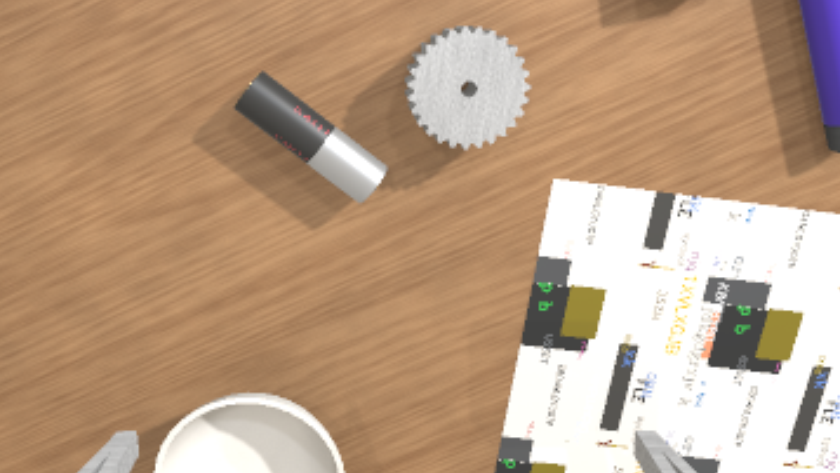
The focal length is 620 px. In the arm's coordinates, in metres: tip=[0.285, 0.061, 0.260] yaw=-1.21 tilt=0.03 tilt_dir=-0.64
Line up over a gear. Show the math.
Gear: at (457, 67)
Spot straight below the gripper: (371, 201)
Error right in the image ~ 0.036 m
Error up in the image ~ 0.064 m
Image right, in the arm's axes = (cos(yaw), sin(yaw)) = (cos(-1.21), sin(-1.21)) = (0.353, -0.936)
Image up, in the arm's axes = (-sin(yaw), cos(yaw)) = (0.936, 0.353)
Move = error right * image right + error up * image up = 0.036 * (0.353, -0.936) + 0.064 * (0.936, 0.353) = (0.073, -0.011) m
Goal = tip + move = (0.285, 0.061) + (0.073, -0.011) = (0.358, 0.050) m
Length of the move = sqrt(0.073**2 + (-0.011)**2) = 0.074 m
Lined up to begin with (within 0.02 m)? 0.074 >= 0.02, so no
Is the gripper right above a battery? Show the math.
Battery: at (311, 137)
Spot straight below the gripper: (371, 201)
Error right in the image ~ -0.025 m
Error up in the image ~ 0.035 m
Image right, in the arm's axes = (cos(yaw), sin(yaw)) = (cos(-1.21), sin(-1.21)) = (0.353, -0.936)
Image up, in the arm's axes = (-sin(yaw), cos(yaw)) = (0.936, 0.353)
Move = error right * image right + error up * image up = -0.025 * (0.353, -0.936) + 0.035 * (0.936, 0.353) = (0.024, 0.036) m
Goal = tip + move = (0.285, 0.061) + (0.024, 0.036) = (0.309, 0.097) m
Length of the move = sqrt(0.024**2 + 0.036**2) = 0.043 m
Lined up (within 0.02 m)? 0.043 >= 0.02, so no
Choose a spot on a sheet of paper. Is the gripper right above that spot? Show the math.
Sheet of paper: at (798, 387)
Spot straight below the gripper: (371, 201)
Error right in the image ~ 0.217 m
Error up in the image ~ -0.101 m
Image right, in the arm's axes = (cos(yaw), sin(yaw)) = (cos(-1.21), sin(-1.21)) = (0.353, -0.936)
Image up, in the arm's axes = (-sin(yaw), cos(yaw)) = (0.936, 0.353)
Move = error right * image right + error up * image up = 0.217 * (0.353, -0.936) + (-0.101) * (0.936, 0.353) = (-0.018, -0.239) m
Goal = tip + move = (0.285, 0.061) + (-0.018, -0.239) = (0.267, -0.178) m
Length of the move = sqrt((-0.018)**2 + (-0.239)**2) = 0.240 m
Lined up (within 0.02 m)? 0.240 >= 0.02, so no
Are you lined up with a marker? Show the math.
Marker: at (824, 10)
Spot straight below the gripper: (371, 201)
Error right in the image ~ 0.193 m
Error up in the image ~ 0.086 m
Image right, in the arm's axes = (cos(yaw), sin(yaw)) = (cos(-1.21), sin(-1.21)) = (0.353, -0.936)
Image up, in the arm's axes = (-sin(yaw), cos(yaw)) = (0.936, 0.353)
Move = error right * image right + error up * image up = 0.193 * (0.353, -0.936) + 0.086 * (0.936, 0.353) = (0.149, -0.150) m
Goal = tip + move = (0.285, 0.061) + (0.149, -0.150) = (0.434, -0.089) m
Length of the move = sqrt(0.149**2 + (-0.150)**2) = 0.211 m
Lined up (within 0.02 m)? 0.211 >= 0.02, so no
